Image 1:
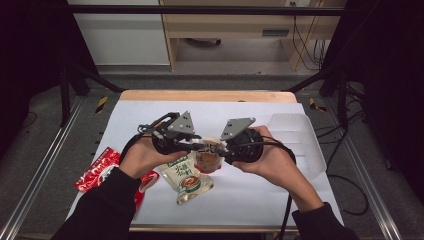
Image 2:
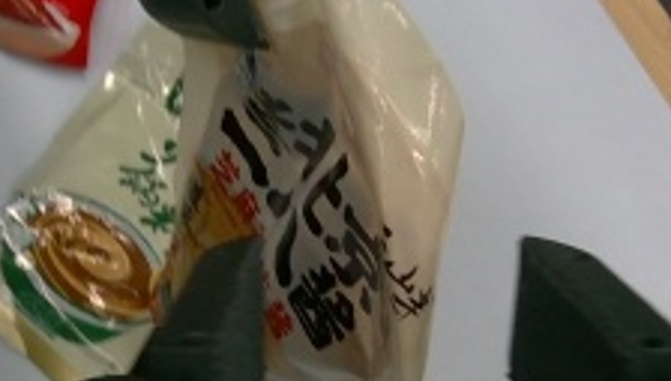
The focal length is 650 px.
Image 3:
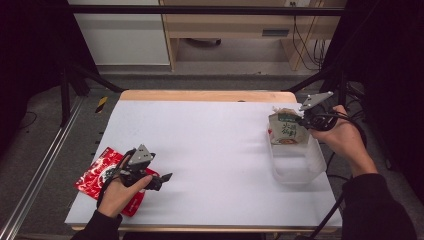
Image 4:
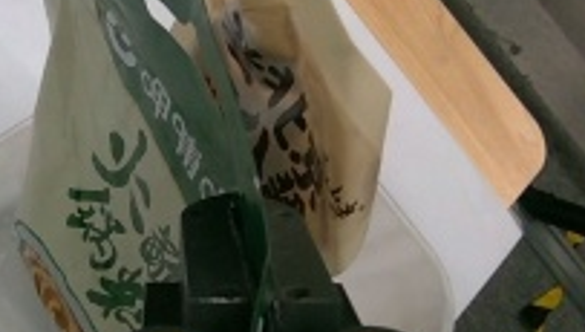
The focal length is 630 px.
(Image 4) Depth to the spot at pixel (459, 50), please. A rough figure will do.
about 430 mm

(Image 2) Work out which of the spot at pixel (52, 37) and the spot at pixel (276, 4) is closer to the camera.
the spot at pixel (276, 4)

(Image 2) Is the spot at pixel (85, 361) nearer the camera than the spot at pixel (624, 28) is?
yes

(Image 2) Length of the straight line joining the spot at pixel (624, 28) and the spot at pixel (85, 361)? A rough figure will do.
about 441 mm

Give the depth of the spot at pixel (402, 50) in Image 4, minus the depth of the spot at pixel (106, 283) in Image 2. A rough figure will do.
144 mm

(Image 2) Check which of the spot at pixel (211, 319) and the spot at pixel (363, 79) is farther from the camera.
the spot at pixel (363, 79)

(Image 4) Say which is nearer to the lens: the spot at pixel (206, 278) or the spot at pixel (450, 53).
the spot at pixel (206, 278)

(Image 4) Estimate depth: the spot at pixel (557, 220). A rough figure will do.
about 1277 mm

